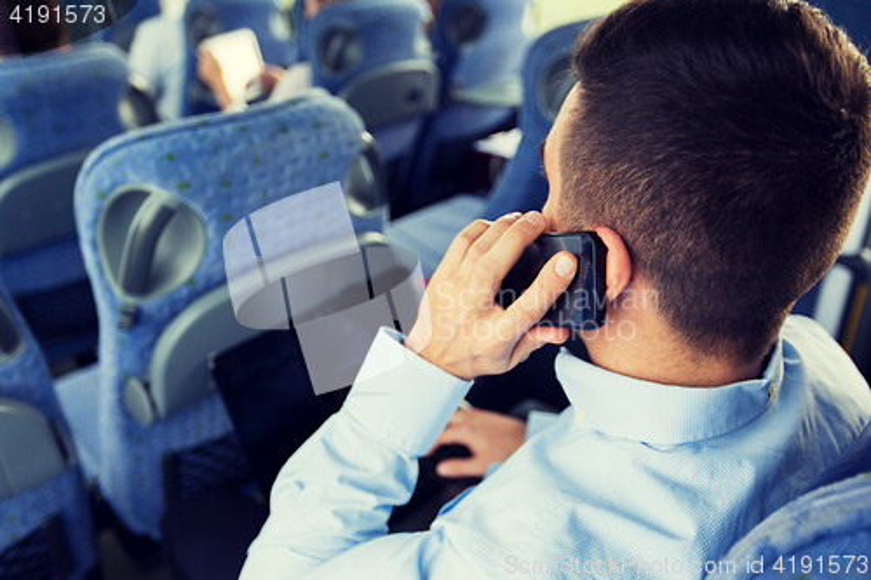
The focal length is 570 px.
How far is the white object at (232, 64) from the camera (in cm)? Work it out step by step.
Edge pixels: (206, 38), (243, 99)
Physical size: about 21.7 cm
Apparent size = sqrt((243 - 206)^2 + (99 - 38)^2) = 71 px
Depth = focal length * physical size / apparent size = 570 * 21.7 / 71 = 174.2 cm
